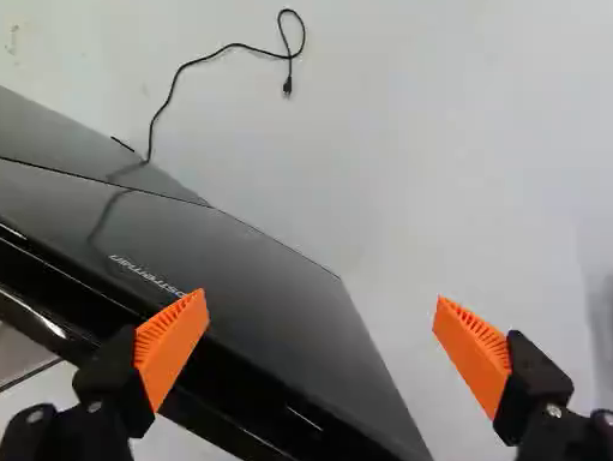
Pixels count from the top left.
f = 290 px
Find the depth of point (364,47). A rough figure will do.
I'd say 97 centimeters.
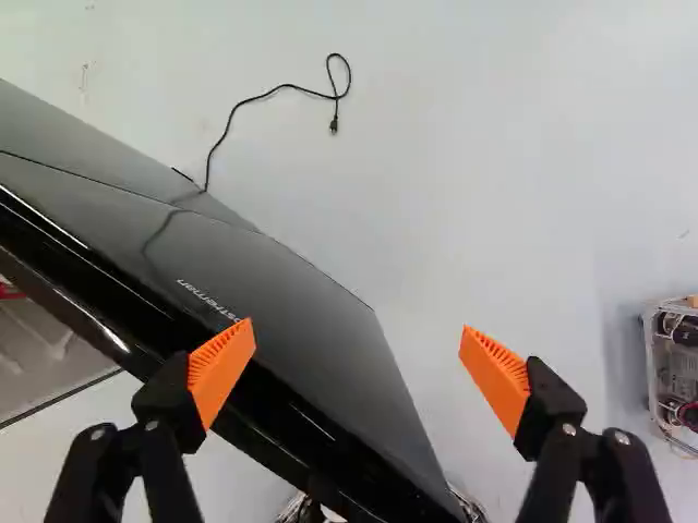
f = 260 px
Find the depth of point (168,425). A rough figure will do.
I'd say 10 centimeters.
